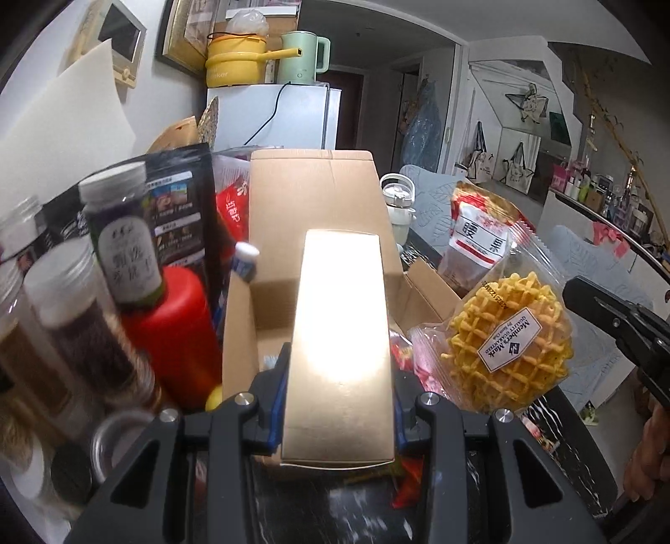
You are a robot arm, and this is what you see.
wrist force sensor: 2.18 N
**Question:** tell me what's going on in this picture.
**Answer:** a black gripper is holding a shiny gold-coloured box over a cluttered dark table with spice jars, an open cardboard box and bags of snacks, in a home with a mirror in the background.

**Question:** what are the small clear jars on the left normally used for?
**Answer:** storing spices and seasonings

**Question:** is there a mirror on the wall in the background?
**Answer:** yes, there's a mirror on the wall at the upper right.

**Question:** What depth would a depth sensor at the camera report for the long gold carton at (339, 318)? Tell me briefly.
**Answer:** Maybe 9.4 cm.

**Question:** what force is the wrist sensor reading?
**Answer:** the wrist force sensor reads 2.18 N.

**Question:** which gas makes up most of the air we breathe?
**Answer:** nitrogen

